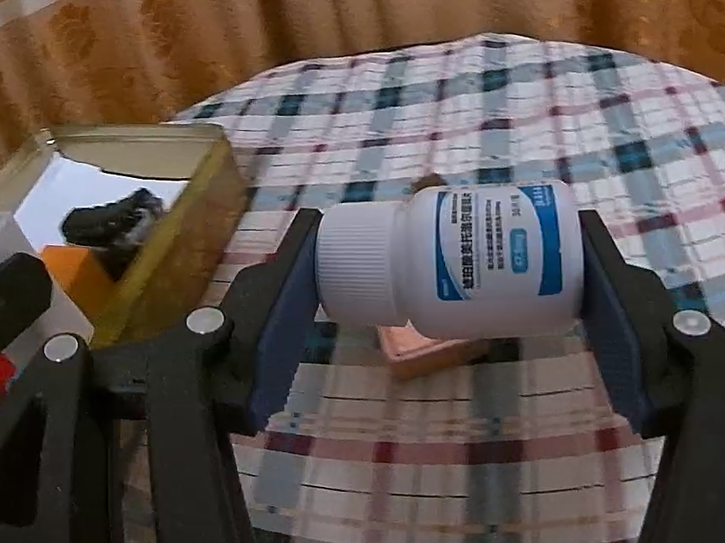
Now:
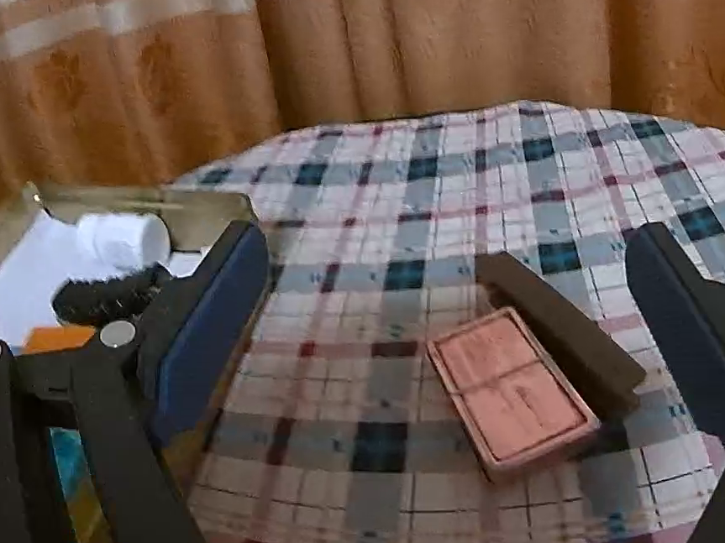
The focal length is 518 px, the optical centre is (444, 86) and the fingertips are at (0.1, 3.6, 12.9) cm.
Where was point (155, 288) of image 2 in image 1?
[141, 209]
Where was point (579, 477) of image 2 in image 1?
[472, 381]
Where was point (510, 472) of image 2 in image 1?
[410, 369]
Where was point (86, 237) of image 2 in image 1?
[91, 172]
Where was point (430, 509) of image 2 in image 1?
[346, 396]
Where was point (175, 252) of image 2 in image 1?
[162, 179]
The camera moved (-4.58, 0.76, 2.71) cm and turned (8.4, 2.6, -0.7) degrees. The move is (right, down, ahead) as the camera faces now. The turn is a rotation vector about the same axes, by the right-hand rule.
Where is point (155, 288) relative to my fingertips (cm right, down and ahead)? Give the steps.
Same point in image 1: (141, 209)
Lens distortion: too large to triangulate
Depth by eye ≈ 18.3 cm
Right of the camera ≈ -12.3 cm
Down from the camera ≈ 8.6 cm
From the fingertips = (right, down, depth) - fingertips = (-12.3, 8.6, 18.3) - (0.1, 3.6, 12.9) = (-12.4, 5.0, 5.4) cm
Between the fingers? no
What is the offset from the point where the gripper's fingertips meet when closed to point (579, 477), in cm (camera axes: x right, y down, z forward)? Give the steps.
Same point in image 1: (472, 381)
Lens distortion: too large to triangulate
Depth by eye ≈ 13.8 cm
Right of the camera ≈ 4.7 cm
Down from the camera ≈ 13.7 cm
From the fingertips = (right, down, depth) - fingertips = (4.7, 13.7, 13.8) - (0.1, 3.6, 12.9) = (4.6, 10.1, 0.9) cm
Between the fingers? no
